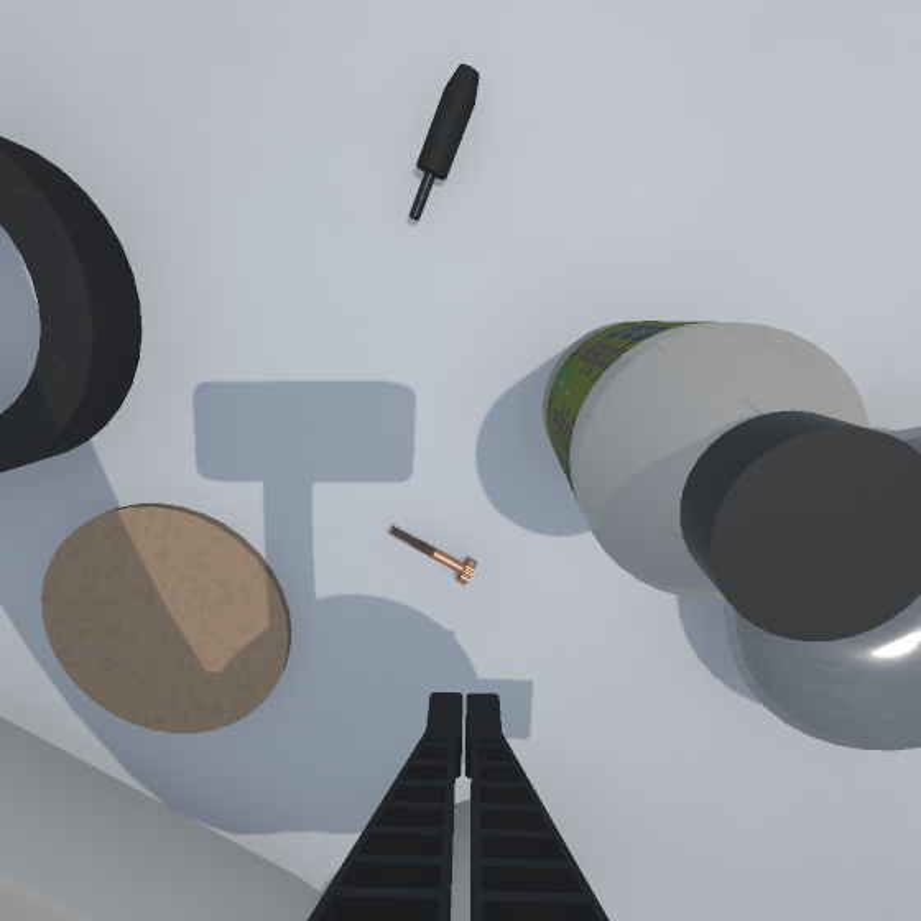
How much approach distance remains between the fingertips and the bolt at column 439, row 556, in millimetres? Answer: Around 49 millimetres.
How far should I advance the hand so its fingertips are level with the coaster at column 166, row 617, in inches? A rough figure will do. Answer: Around 2 inches.
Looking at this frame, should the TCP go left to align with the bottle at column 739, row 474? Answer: No.
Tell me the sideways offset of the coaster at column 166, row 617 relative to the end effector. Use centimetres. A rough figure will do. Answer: Left by 11 centimetres.
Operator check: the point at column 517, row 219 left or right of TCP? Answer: Right.
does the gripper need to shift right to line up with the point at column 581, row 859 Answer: Yes.
